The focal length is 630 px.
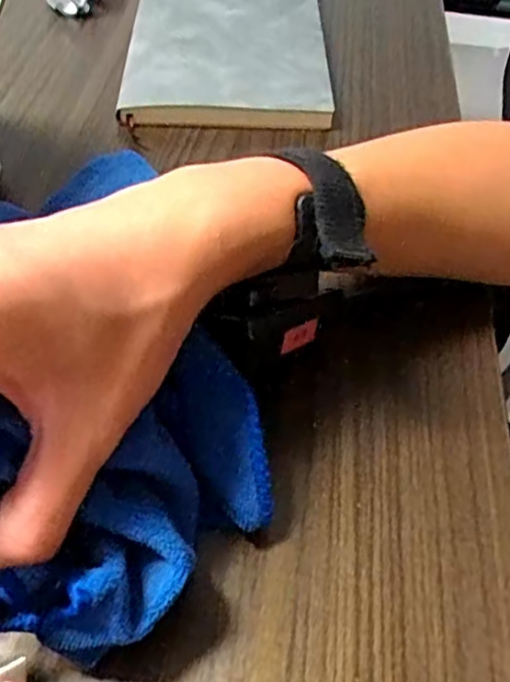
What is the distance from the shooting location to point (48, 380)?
0.177 m

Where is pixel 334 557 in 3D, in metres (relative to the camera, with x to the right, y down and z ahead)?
(0.032, 0.085, 0.255)

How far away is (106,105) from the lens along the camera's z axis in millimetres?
424

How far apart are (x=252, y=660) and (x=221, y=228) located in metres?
0.154

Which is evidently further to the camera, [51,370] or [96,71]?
[96,71]

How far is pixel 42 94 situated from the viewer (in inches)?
17.36

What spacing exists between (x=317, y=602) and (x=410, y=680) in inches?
1.57

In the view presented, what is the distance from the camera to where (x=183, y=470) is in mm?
235

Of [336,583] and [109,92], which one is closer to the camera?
[336,583]

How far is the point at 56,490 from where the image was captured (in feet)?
0.598

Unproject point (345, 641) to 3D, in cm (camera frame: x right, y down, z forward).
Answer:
(3.3, 11.0, 23.6)

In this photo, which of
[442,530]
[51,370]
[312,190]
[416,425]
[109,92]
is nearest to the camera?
[51,370]

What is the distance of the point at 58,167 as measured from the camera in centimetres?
38.7

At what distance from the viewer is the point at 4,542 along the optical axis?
17.7cm

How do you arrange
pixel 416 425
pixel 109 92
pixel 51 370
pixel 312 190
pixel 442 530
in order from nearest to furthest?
pixel 51 370 < pixel 312 190 < pixel 442 530 < pixel 416 425 < pixel 109 92

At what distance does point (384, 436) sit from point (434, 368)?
4.9 centimetres

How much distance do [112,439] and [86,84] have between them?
340mm

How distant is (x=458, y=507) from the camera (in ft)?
0.886

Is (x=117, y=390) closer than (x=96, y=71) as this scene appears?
Yes

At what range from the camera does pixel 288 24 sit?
1.541 ft

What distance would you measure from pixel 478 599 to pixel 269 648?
8.2 centimetres

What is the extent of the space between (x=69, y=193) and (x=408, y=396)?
0.205 m

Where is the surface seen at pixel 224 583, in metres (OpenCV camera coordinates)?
(-0.012, 0.094, 0.247)
